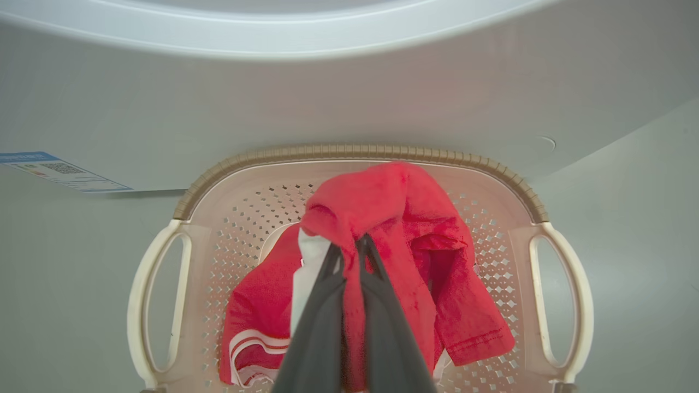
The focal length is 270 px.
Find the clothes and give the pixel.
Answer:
[404, 218]

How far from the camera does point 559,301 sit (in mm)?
369

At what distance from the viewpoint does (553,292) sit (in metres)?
0.370

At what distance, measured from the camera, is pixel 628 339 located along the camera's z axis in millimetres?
390

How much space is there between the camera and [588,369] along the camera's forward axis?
36.1cm

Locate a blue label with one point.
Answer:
(55, 169)

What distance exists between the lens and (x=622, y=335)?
1.277ft

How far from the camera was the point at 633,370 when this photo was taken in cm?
38.1
